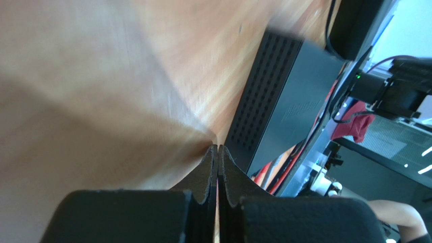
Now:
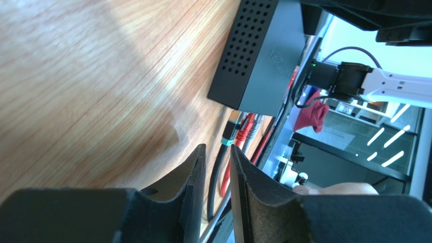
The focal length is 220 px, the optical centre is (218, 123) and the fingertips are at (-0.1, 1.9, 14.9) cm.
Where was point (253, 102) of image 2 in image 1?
[269, 151]
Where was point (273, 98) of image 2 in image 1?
[297, 130]
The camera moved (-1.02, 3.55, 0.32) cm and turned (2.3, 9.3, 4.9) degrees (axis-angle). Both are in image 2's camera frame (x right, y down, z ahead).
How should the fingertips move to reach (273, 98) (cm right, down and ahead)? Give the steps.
In image 1: (297, 130)
Lens distortion: small
Without the rotation = (297, 130) rotated by (-2.3, -9.3, -4.9) degrees = (259, 133)
Parallax in y = 133 − 98 = 35 px
Pixels from centre = 133 − 123 = 10 px
Depth = (focal length × move down − pixels from centre × move ahead) / parallax = (220 × 3.55 − 10 × 0.32) / 35 = (781 − 3.2) / 35 = 777.8 / 35 = 22.2 cm
Right of the camera = (x − centre x) × depth / focal length = (273 − 218) × 22.2 / 220 = 5.5 cm
Down from the camera = (y − centre y) × depth / focal length = (98 − 123) × 22.2 / 220 = -2.5 cm
From the fingertips = (right, down, depth) − fingertips = (5.5, -2.5, 22.2) − (-0.1, 1.9, 14.9) = (5.6, -4.4, 7.3) cm
Between the fingers? no
